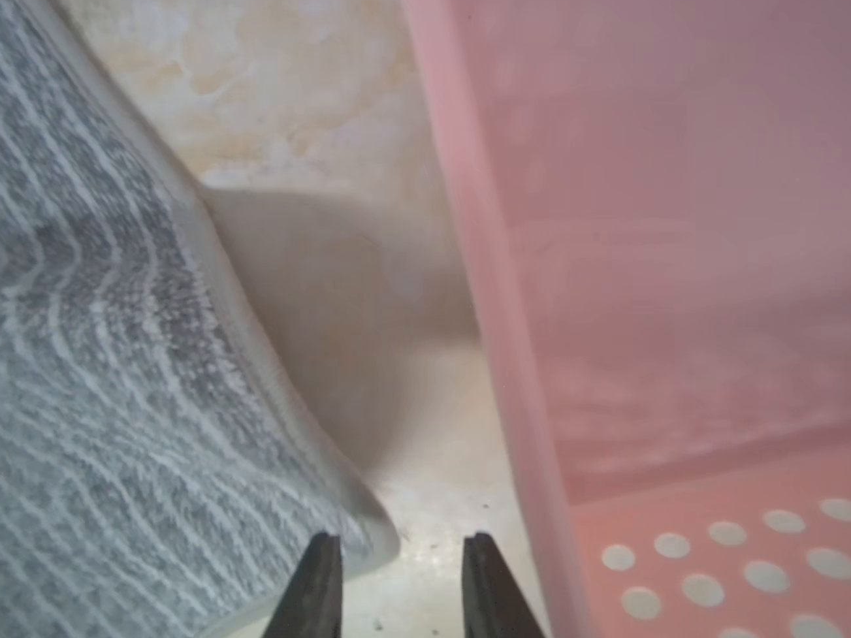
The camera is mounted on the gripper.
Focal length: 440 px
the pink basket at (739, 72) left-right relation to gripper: right
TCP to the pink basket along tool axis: 7.6 cm
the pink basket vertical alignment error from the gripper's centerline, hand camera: 8.1 cm up
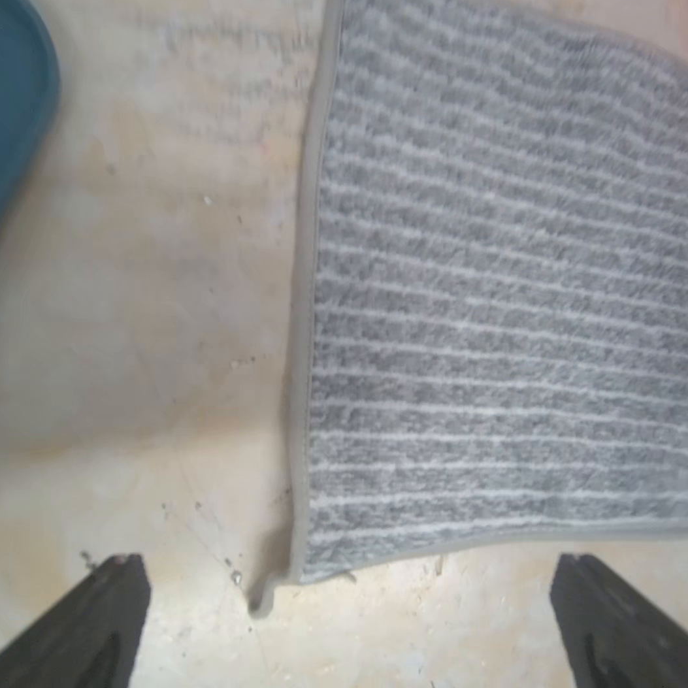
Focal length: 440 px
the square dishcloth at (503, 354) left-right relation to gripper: right
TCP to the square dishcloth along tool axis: 11.1 cm
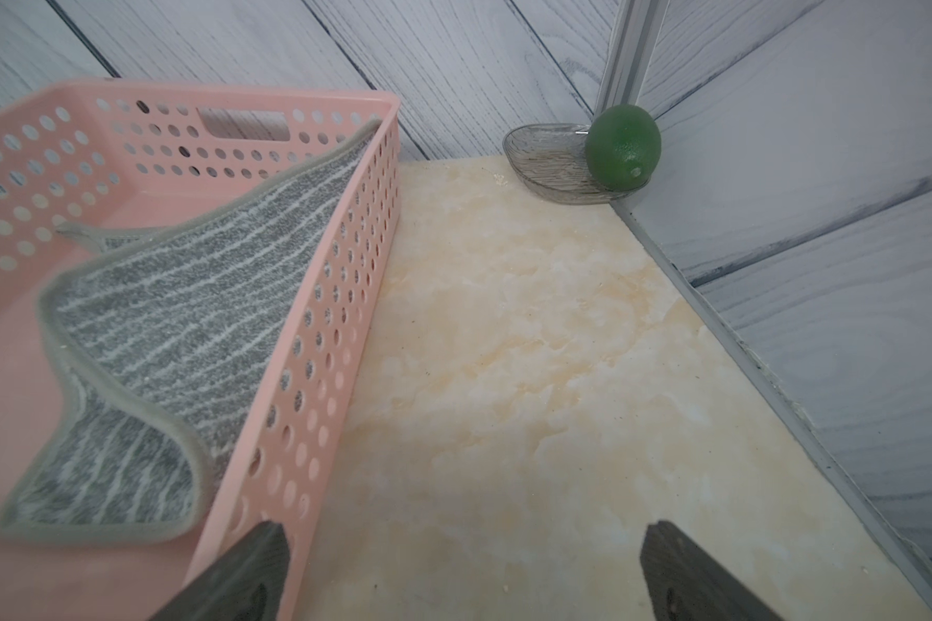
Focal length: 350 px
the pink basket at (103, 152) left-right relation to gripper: left
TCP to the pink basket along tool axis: 21.7 cm
